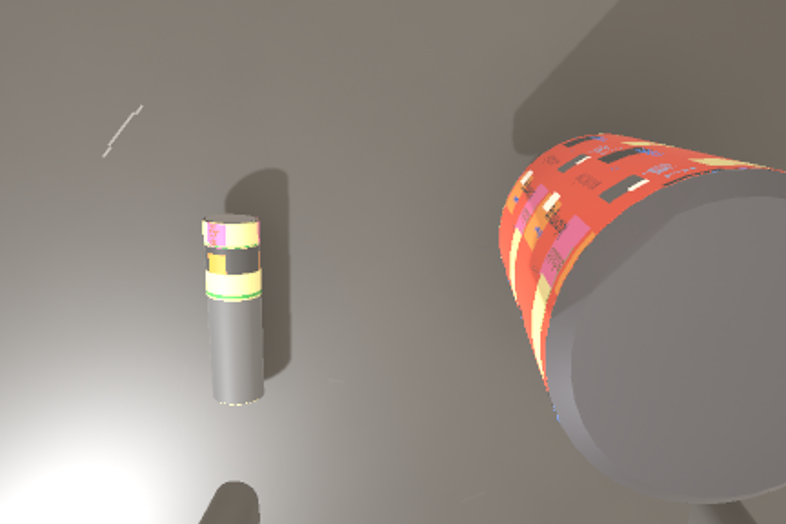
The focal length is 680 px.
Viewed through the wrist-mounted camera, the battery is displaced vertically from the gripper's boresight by 0.028 m up.
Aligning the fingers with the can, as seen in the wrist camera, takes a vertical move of 0.059 m up.
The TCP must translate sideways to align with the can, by 0.037 m right.
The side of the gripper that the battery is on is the left.
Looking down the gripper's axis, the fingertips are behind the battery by 0.076 m.
